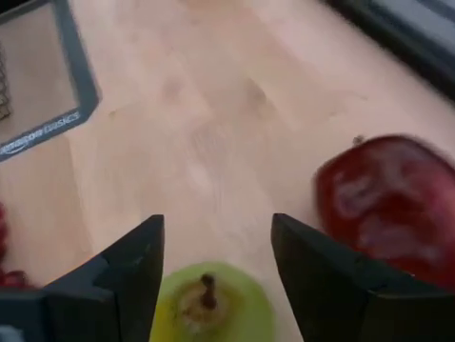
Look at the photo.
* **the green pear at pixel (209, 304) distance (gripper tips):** 10.5 centimeters
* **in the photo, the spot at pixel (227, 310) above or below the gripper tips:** below
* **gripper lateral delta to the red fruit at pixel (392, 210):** 8.4 centimeters right
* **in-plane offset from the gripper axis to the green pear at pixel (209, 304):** 0.3 centimeters right, then 8.9 centimeters down
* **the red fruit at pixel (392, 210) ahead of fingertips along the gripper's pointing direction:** 3.0 centimeters
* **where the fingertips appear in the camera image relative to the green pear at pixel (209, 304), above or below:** above
